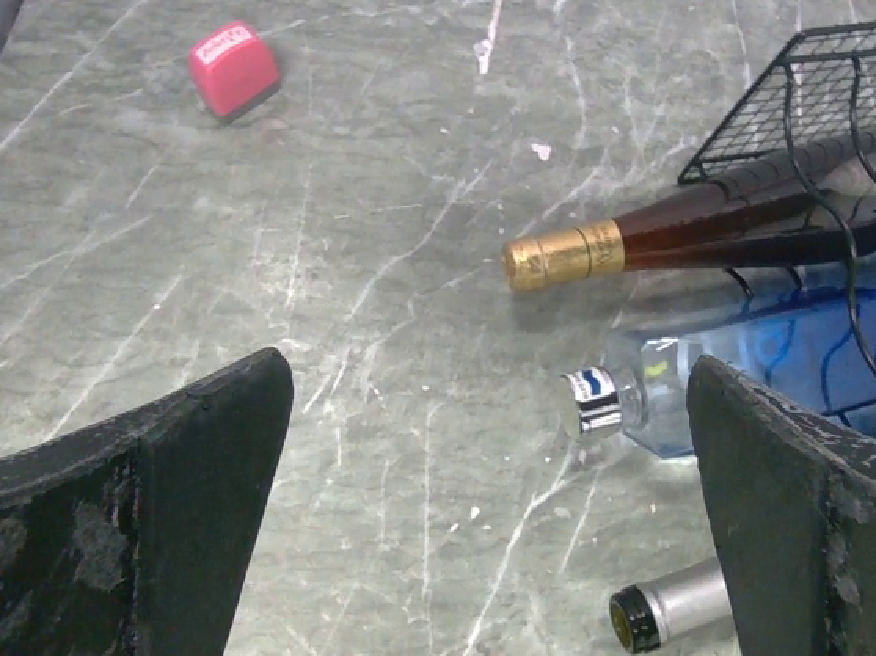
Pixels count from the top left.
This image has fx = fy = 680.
[request] Could you estimate how far the gold foil cap seen at 573,255 is from the camera? Give it in inches. Reply in plain English.
[reply] Along the camera's viewing axis, the gold foil cap seen at 573,255 is 14.2 in out.
[request] With respect to the gripper, is the black cap seen at 630,608 located on the left or on the right? Reply in plain English.
[reply] In the photo, the black cap seen at 630,608 is found to the right of the gripper.
[request] What's the approach-axis offset to the bottle seen at 740,220 from the fingertips? Give it in inches. Reply in plain English.
[reply] For the fingertips to be even with the bottle seen at 740,220, the arm must advance 7.1 in.
